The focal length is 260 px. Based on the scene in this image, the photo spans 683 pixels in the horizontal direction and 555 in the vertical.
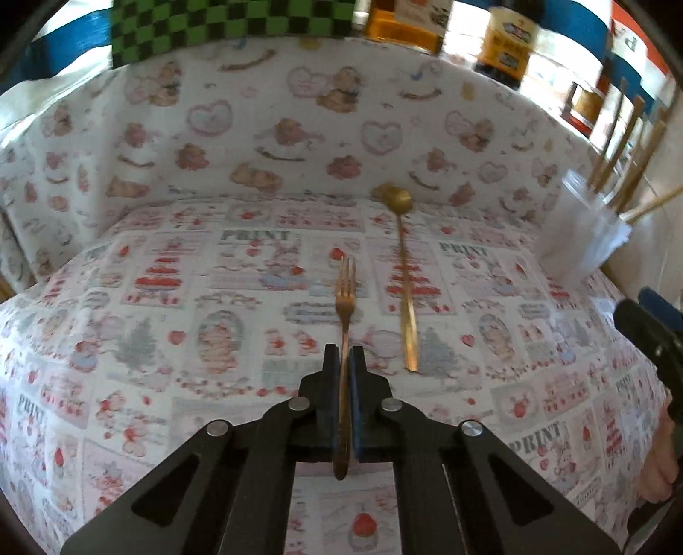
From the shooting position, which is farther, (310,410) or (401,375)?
(401,375)

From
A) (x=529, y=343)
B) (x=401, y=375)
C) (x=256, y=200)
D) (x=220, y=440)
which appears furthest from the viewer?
(x=256, y=200)

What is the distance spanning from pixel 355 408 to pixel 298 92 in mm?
192

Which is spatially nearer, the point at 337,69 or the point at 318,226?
the point at 337,69

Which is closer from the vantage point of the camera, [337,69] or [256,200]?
[337,69]

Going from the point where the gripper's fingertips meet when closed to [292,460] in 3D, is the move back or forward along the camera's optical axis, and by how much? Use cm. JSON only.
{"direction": "back", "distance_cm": 7.0}

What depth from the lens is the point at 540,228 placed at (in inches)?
10.90

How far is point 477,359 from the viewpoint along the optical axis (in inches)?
5.58

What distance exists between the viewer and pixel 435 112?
170mm

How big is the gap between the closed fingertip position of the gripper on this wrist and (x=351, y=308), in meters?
0.03

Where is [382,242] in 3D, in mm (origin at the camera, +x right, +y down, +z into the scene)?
(33, -33, 199)

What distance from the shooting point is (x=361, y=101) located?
160 millimetres

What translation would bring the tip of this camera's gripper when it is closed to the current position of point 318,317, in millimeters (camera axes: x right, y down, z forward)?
(-12, -16, 17)

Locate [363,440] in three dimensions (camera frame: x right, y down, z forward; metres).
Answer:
(0.007, 0.045, 0.067)

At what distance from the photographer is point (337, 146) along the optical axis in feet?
0.62

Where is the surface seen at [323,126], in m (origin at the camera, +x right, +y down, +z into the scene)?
(-0.012, -0.119, 0.171)

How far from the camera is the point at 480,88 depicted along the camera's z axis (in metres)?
0.15

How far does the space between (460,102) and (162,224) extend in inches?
10.72

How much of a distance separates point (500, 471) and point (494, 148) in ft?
0.86

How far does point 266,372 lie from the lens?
0.12 metres

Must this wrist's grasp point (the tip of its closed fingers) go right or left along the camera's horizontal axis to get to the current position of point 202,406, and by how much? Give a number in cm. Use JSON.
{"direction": "left", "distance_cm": 6.6}

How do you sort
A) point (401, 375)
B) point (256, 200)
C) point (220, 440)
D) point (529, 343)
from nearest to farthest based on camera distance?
point (220, 440), point (401, 375), point (529, 343), point (256, 200)

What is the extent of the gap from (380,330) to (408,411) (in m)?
0.07

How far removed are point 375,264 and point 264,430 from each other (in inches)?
5.46

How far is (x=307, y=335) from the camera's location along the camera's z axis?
14.0 cm

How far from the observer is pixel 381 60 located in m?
0.14

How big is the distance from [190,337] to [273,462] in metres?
0.10
